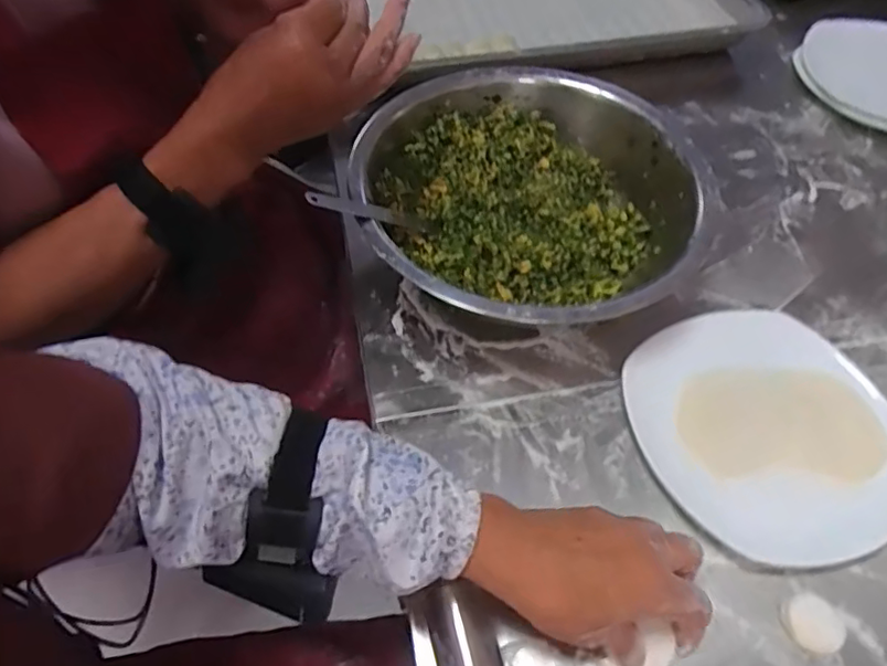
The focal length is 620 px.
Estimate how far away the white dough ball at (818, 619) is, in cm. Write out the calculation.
Opposite edges: (783, 623), (844, 623)
True span ≈ 3.6 cm
Span in pixels = 844 - 783 = 61 px
Distance from the camera = focal length · true span / span in pixels = 620 · 3.6 / 61 = 36.6 cm
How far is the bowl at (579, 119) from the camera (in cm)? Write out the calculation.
Opposite edges: (350, 195), (717, 195)
True span ≈ 31.1 cm
Span in pixels = 717 - 350 = 367 px
Distance from the camera = focal length · true span / span in pixels = 620 · 31.1 / 367 = 52.5 cm
